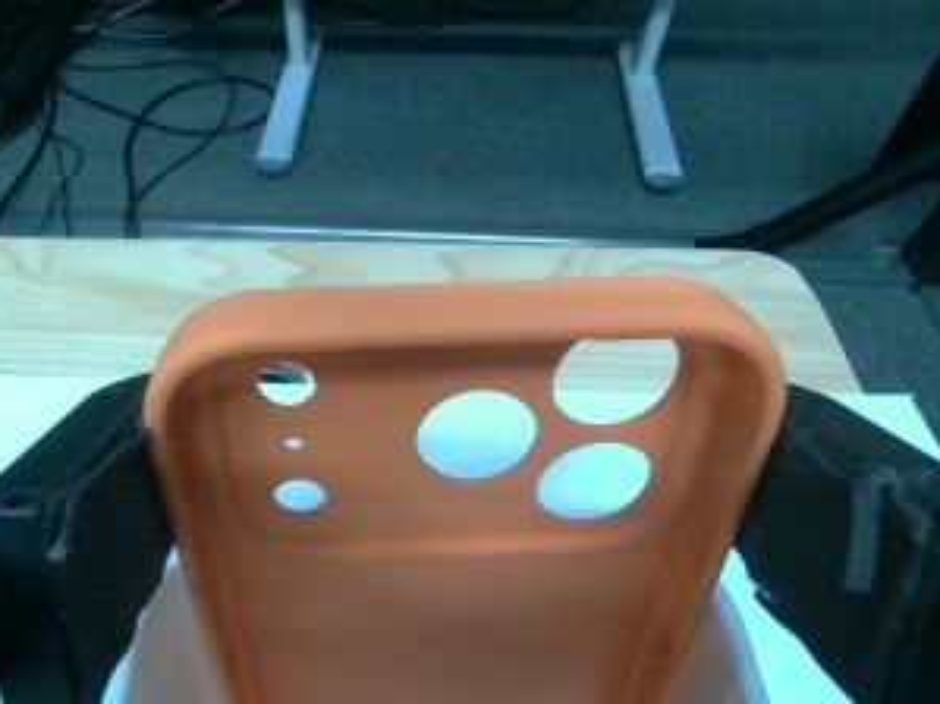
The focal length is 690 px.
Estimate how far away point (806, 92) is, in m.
1.53
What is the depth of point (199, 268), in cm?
31.8
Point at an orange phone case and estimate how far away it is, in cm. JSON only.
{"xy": [438, 620], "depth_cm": 10.5}
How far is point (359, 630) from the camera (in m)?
0.11
